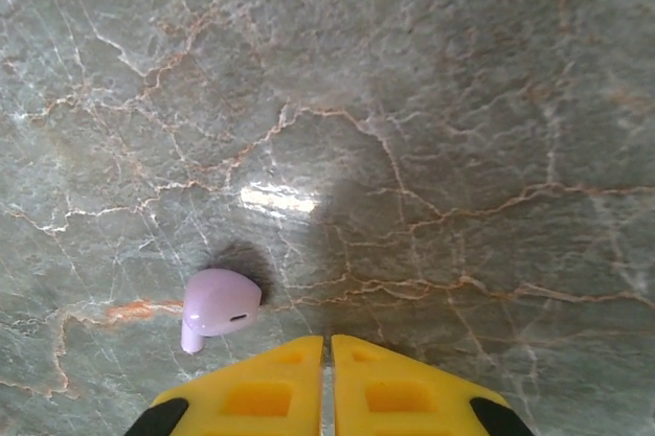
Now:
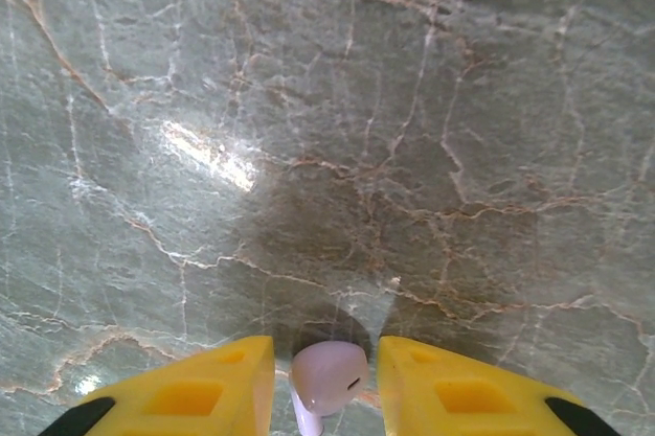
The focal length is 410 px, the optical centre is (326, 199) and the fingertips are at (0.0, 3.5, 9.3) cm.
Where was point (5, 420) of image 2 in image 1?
[63, 425]
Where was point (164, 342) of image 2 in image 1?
[87, 310]
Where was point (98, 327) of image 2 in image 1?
[52, 315]
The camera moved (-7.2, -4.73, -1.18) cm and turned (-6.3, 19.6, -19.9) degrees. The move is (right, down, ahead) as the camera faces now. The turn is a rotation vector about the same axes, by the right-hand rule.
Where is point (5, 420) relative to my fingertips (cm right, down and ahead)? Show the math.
In image 1: (63, 425)
Lens distortion: small
Without the rotation = (63, 425) rotated by (6.3, -19.6, 19.9) degrees = (-266, 282)
Parallax in x = -266 - 5 = -271 px
Pixels from centre = -266 - 326 = -592 px
Depth = (focal length × move right - pixels from centre × move ahead) / parallax = (410 × (-7.2) - (-592) × (-1.18)) / (-271) = (-2952 - 698.56) / (-271) = -3650.56 / (-271) = 13.5 cm
Right of the camera = (x - centre x) × depth / focal length = (5 - 326) × 13.5 / 410 = -10.6 cm
Down from the camera = (y - centre y) × depth / focal length = (420 - 199) × 13.5 / 410 = 7.3 cm
From the fingertips = (right, down, depth) - fingertips = (-10.6, 7.3, 13.5) - (0.0, 3.5, 9.3) = (-10.6, 3.8, 4.2) cm
Would the fingertips close on that exact spot? no
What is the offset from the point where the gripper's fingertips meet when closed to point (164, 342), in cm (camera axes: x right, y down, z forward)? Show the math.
In image 1: (87, 310)
Lens distortion: small
Without the rotation = (87, 310) rotated by (6.3, -19.6, 19.9) degrees = (-178, 148)
Parallax in x = -178 - 164 = -342 px
Pixels from centre = -178 - 326 = -504 px
Depth = (focal length × move right - pixels from centre × move ahead) / parallax = (410 × (-7.2) - (-504) × (-1.18)) / (-342) = (-2952 - 594.72) / (-342) = -3546.72 / (-342) = 10.4 cm
Right of the camera = (x - centre x) × depth / focal length = (164 - 326) × 10.4 / 410 = -4.1 cm
Down from the camera = (y - centre y) × depth / focal length = (342 - 199) × 10.4 / 410 = 3.6 cm
From the fingertips = (right, down, depth) - fingertips = (-4.1, 3.6, 10.4) - (0.0, 3.5, 9.3) = (-4.1, 0.1, 1.1) cm
Would the fingertips close on that exact spot? maybe
